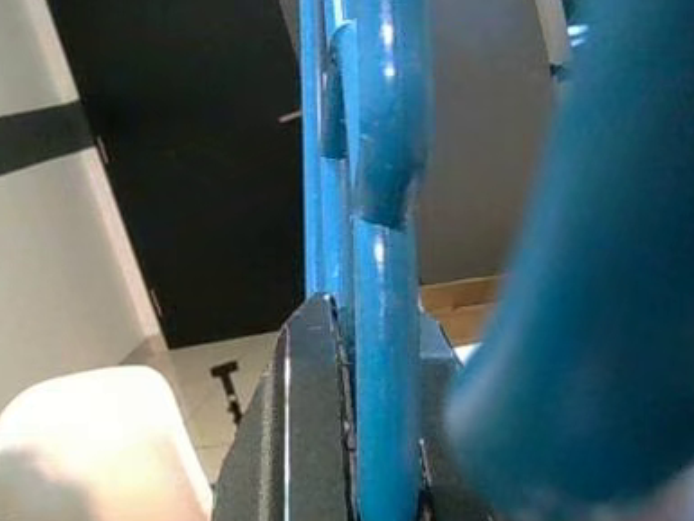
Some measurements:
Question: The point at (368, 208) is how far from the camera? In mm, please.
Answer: approx. 64mm

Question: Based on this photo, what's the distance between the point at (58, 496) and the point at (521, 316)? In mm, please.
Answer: approx. 873mm

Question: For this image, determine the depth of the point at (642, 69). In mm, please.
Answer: approx. 54mm

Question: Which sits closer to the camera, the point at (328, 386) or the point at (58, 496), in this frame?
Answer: the point at (328, 386)

